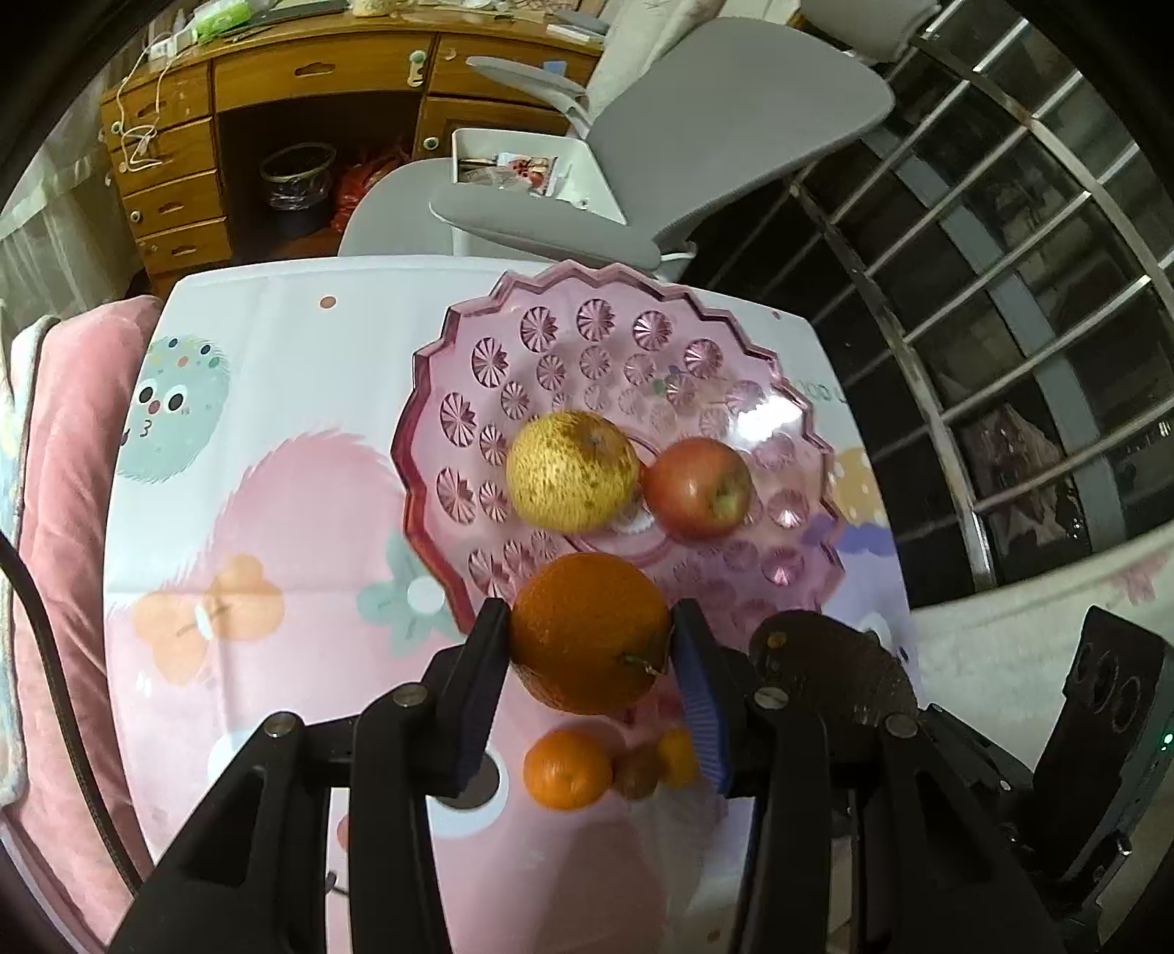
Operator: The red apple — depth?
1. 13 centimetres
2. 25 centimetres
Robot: 2. 25 centimetres
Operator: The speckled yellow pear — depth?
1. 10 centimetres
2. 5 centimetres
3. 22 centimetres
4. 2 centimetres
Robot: 3. 22 centimetres
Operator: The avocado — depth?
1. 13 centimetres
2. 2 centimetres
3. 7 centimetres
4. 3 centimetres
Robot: 1. 13 centimetres
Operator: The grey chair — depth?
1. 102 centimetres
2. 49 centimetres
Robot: 2. 49 centimetres
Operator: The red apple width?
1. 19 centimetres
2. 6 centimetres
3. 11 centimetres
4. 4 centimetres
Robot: 2. 6 centimetres
